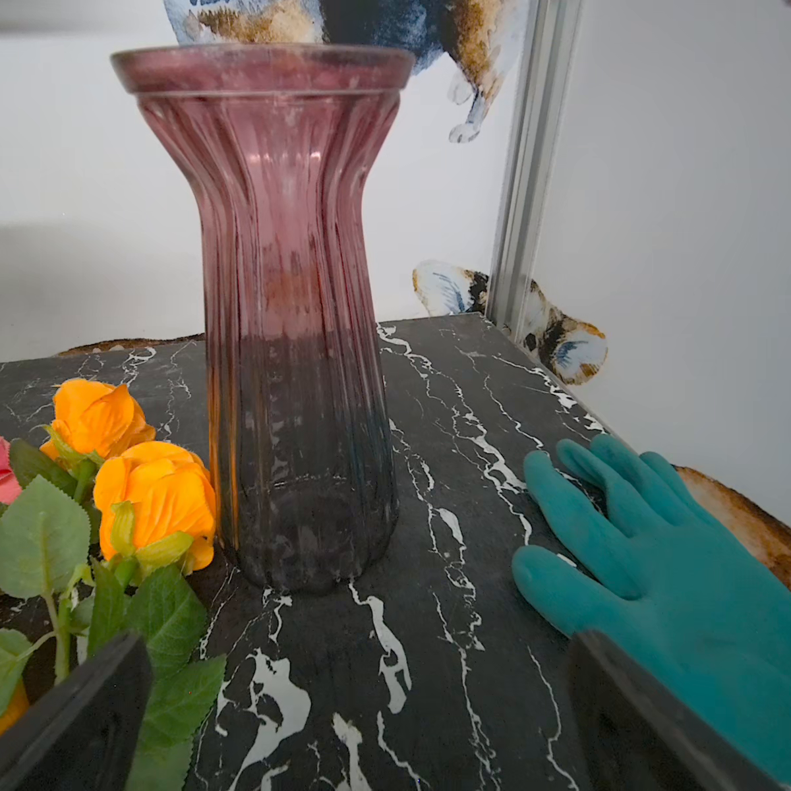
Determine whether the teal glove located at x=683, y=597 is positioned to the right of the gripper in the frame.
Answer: Yes.
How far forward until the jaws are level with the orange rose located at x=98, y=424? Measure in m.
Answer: 0.180
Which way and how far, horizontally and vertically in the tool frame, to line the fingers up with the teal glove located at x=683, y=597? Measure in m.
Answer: right by 0.147 / down by 0.082
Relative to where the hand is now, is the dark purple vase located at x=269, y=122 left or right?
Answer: left
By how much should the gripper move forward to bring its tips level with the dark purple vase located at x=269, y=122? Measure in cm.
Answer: 8.1
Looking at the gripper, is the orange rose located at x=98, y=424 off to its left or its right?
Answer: left
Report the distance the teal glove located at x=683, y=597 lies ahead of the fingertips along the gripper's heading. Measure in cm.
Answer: 8.7
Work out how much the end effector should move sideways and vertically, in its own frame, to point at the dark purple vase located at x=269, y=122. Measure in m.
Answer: left by 0.031 / up by 0.097
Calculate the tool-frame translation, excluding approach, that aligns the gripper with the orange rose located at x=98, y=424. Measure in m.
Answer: left by 0.170 / down by 0.049
